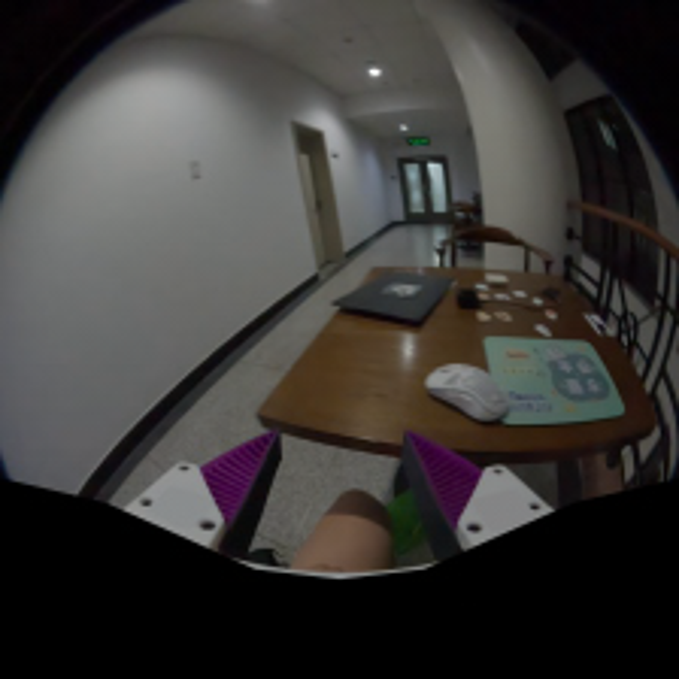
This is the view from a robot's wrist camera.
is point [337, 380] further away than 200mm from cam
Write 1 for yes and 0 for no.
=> 1
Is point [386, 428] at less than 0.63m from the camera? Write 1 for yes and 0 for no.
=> 1
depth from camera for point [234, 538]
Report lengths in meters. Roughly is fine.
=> ~0.07m.
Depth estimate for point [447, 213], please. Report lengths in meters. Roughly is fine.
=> ~5.12m.
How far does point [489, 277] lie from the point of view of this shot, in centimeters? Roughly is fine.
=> ~57cm.
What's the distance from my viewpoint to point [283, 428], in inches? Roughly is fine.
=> ~12in.
